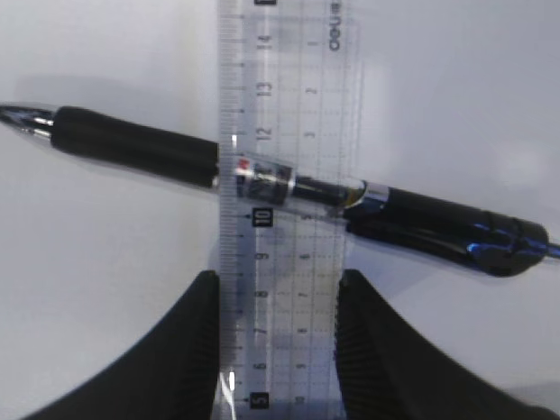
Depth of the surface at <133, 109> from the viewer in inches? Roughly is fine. 4in
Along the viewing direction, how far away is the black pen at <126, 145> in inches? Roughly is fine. 4in
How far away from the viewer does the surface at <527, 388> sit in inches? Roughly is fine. 5in
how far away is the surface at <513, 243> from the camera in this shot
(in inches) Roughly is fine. 4in
